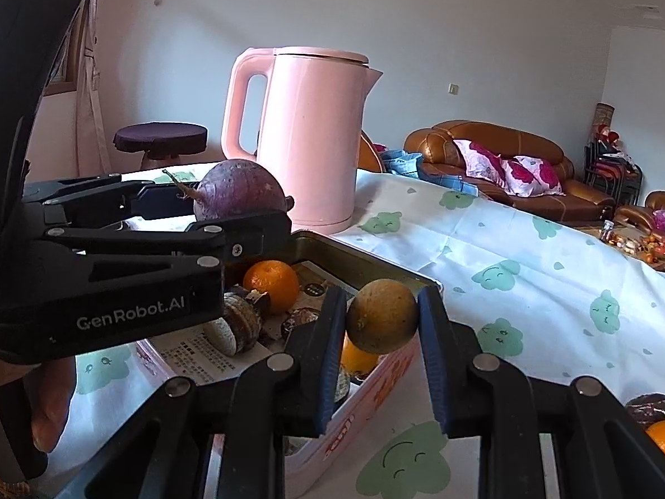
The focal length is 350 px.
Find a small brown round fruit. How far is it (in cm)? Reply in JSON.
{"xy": [382, 316], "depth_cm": 11.0}
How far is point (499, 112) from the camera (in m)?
3.184
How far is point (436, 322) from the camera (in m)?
0.094
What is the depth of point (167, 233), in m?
0.103
